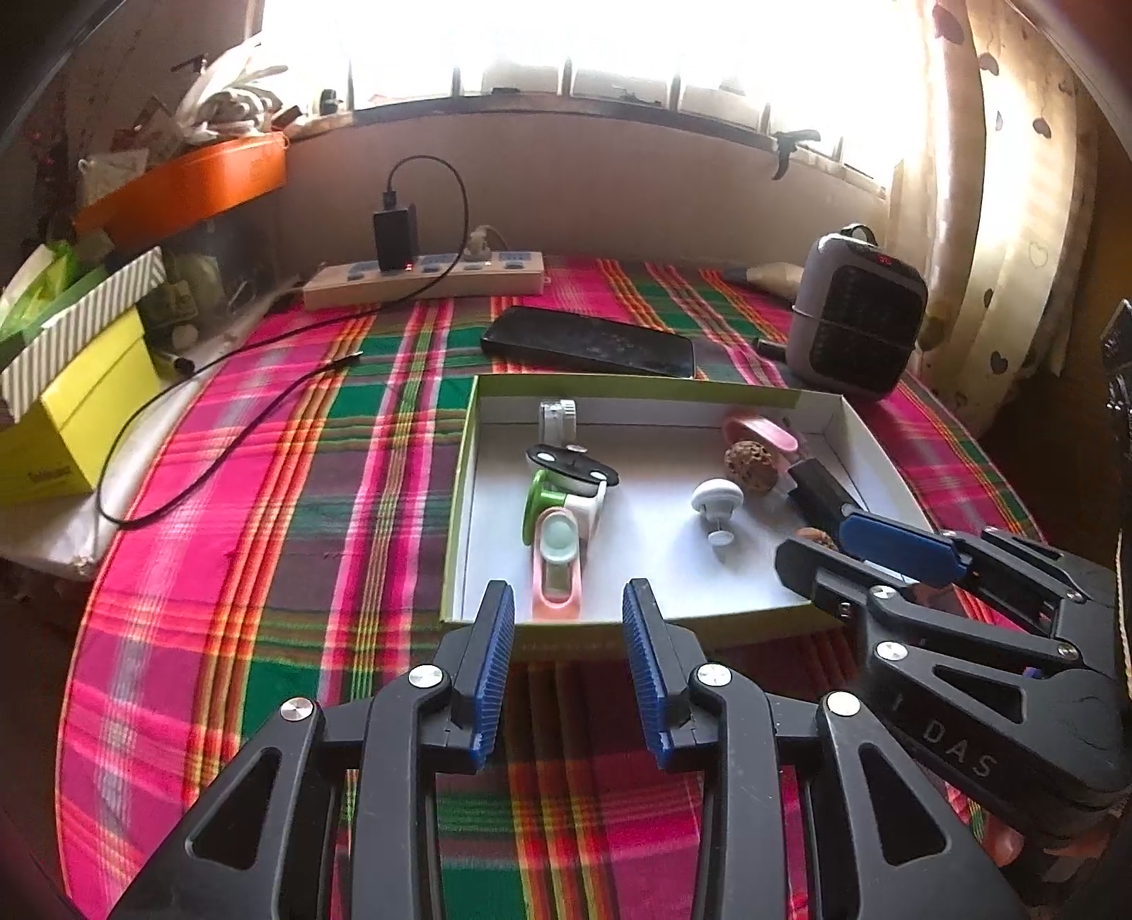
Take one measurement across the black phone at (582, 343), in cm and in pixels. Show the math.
Real size ~ 16.3 cm
Endpoints: (486, 330), (695, 360)
Size in pixels = sqrt((695 - 486)**2 + (360 - 330)**2) = 211 px
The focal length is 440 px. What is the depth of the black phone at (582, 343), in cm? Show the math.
Depth = focal length * real size / size in pixels = 440 * 16.3 / 211 = 34.0 cm
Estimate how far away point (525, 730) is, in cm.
14.3
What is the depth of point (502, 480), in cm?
22.6
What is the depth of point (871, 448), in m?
0.23
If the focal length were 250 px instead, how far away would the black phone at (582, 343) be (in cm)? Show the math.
Depth = focal length * real size / size in pixels = 250 * 16.3 / 211 = 19.3 cm
